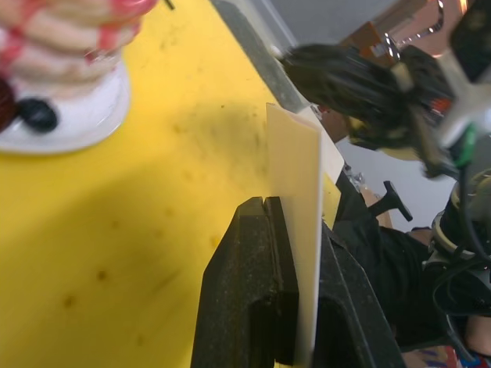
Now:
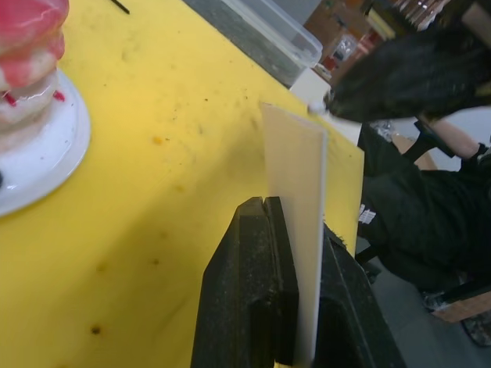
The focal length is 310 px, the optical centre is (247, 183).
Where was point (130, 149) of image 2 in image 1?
[154, 129]
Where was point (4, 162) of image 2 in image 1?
[61, 109]
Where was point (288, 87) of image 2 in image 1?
hidden
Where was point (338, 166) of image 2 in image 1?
hidden
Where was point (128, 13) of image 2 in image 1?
[173, 10]
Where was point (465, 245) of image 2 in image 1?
[402, 304]
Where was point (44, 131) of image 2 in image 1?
[95, 92]
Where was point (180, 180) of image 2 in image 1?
[189, 168]
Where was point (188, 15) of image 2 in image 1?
[220, 26]
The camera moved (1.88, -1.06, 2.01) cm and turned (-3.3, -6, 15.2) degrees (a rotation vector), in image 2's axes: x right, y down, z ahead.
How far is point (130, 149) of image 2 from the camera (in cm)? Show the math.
Match in image 1: (154, 129)
Lens distortion: small
Without the rotation = (154, 129) rotated by (3.3, 6, -15.2) degrees = (174, 134)
Parallax in x = 174 − 130 = 44 px
Pixels from centre = 174 − 247 = -73 px
Depth = (focal length × move right − pixels from centre × move ahead) ÷ parallax = (310 × 1.88 − (-73) × 2.01) ÷ 44 = (582.8 − (-146.73)) ÷ 44 = 729.53 ÷ 44 = 16.6 cm
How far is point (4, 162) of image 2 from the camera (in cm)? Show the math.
Match in image 1: (61, 109)
Lens distortion: too large to triangulate
Depth by eye ≈ 10.8 cm
